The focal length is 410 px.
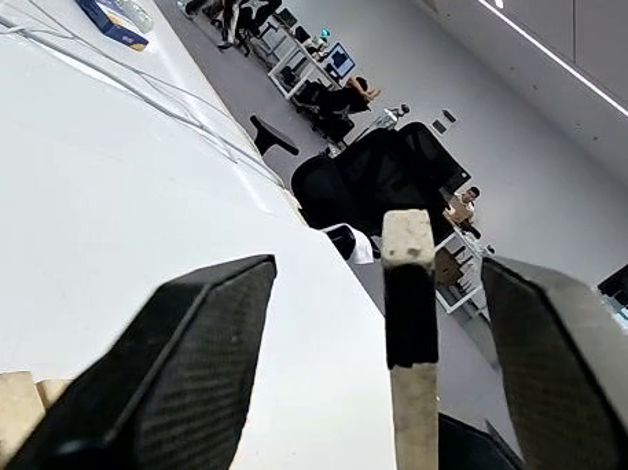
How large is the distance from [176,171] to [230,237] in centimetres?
10.8

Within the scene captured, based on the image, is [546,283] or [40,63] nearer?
[546,283]

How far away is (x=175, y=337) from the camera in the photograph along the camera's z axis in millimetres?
64

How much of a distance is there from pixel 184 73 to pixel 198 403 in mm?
870

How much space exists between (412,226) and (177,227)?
38.1cm

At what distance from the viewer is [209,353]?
7.2 cm

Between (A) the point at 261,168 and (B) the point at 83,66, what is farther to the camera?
(A) the point at 261,168

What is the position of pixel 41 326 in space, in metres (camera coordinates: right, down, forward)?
(-0.157, 0.053, 0.267)

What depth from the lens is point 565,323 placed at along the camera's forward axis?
5.8 cm

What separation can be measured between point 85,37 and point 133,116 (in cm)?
16.7

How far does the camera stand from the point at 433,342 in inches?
3.45

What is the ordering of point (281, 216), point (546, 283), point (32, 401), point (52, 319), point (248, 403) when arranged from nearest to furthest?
point (546, 283) < point (248, 403) < point (32, 401) < point (52, 319) < point (281, 216)

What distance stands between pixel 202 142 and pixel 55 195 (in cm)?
32.8

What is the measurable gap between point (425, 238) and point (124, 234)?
13.49 inches

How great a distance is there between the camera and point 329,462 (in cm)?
35.8

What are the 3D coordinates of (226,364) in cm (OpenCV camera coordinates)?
(-1.6, 2.4, 7.8)

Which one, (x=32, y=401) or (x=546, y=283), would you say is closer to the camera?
(x=546, y=283)

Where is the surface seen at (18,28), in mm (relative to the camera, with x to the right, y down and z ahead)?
(-317, -225, 501)

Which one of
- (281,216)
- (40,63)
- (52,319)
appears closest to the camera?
(52,319)

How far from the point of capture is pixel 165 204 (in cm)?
46.2

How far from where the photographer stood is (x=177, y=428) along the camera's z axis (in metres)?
0.063

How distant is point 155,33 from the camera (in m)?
0.892

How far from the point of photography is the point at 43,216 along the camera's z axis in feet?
1.086
